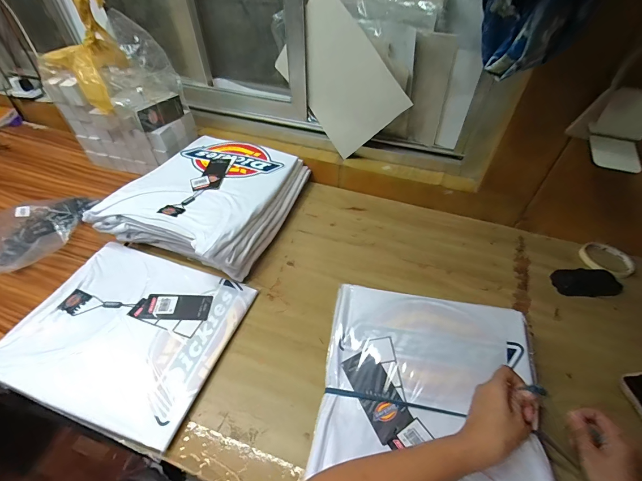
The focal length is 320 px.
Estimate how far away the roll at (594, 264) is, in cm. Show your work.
Endpoints: (579, 249), (635, 269)
Physical size: about 11.8 cm
Size in the image = sqrt((635 - 579)^2 + (269 - 249)^2) = 59 px
Depth = focal length * physical size / size in the image = 320 * 11.8 / 59 = 64.0 cm
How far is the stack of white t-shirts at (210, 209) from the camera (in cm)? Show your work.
Endpoints: (85, 211), (251, 268)
Physical size: about 37.2 cm
Size in the image = sqrt((251 - 85)^2 + (268 - 211)^2) = 176 px
Depth = focal length * physical size / size in the image = 320 * 37.2 / 176 = 67.6 cm
